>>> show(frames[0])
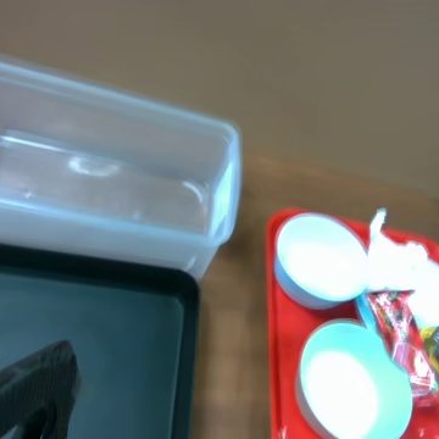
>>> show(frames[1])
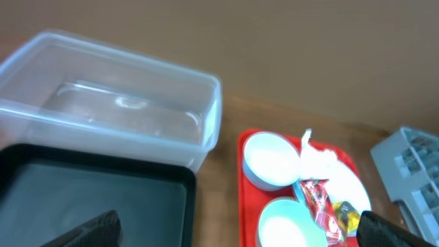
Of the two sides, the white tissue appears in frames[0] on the right.
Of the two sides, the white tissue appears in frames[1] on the right.
